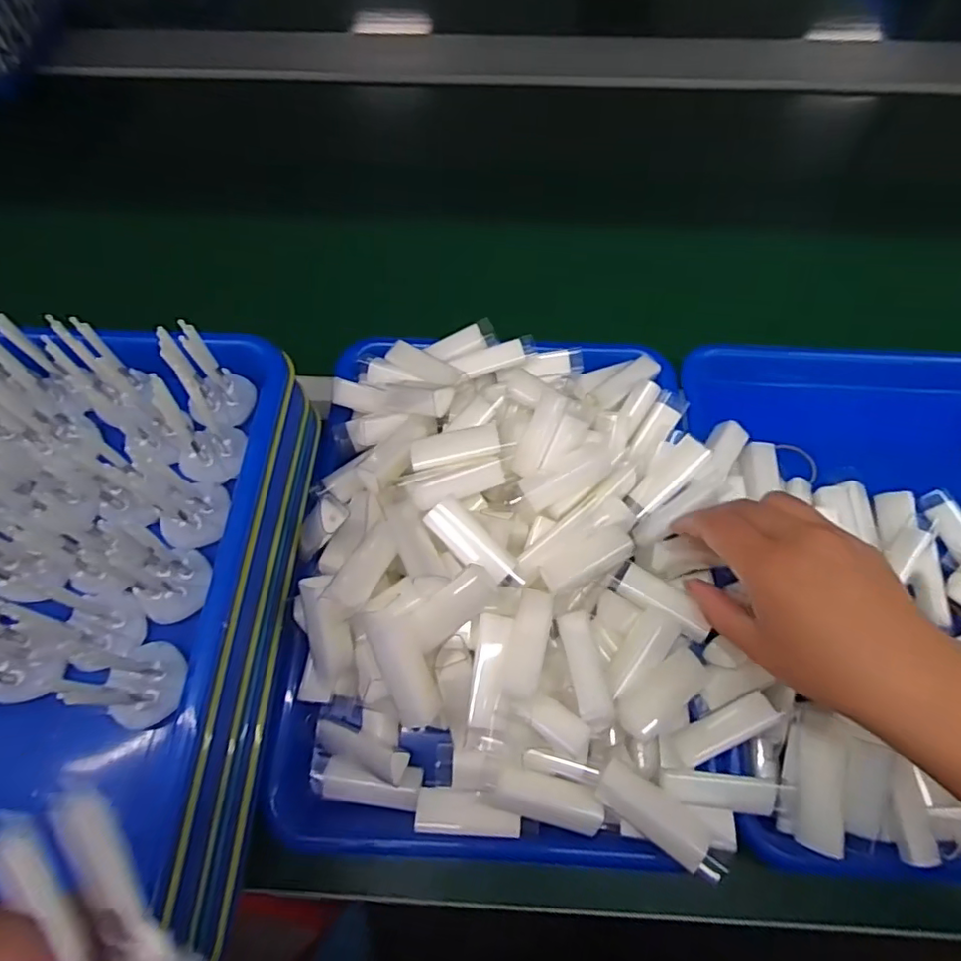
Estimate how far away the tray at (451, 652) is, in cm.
34.4
